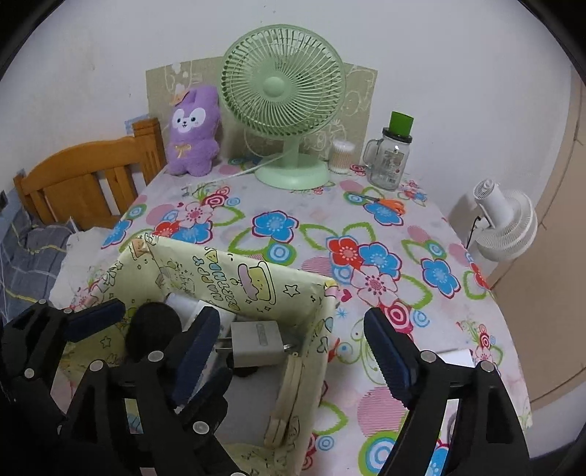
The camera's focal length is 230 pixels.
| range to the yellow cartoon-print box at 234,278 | 18.8 centimeters |
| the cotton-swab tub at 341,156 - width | 5.9 centimeters |
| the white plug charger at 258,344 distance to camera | 18.3 centimeters |
